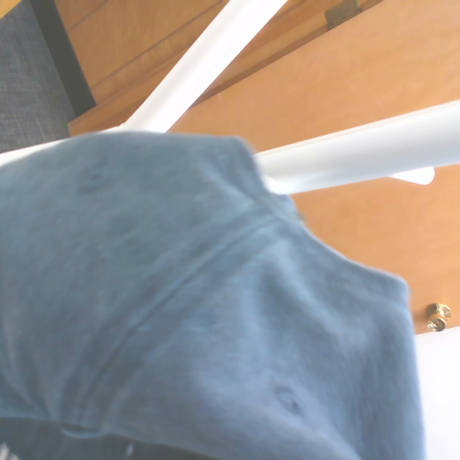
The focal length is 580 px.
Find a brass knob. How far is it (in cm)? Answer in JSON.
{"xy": [437, 312], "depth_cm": 125.3}
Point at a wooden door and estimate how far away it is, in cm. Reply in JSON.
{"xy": [358, 231], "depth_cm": 131.6}
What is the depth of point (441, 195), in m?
1.20
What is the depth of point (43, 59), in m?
1.81
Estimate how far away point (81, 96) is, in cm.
182.7
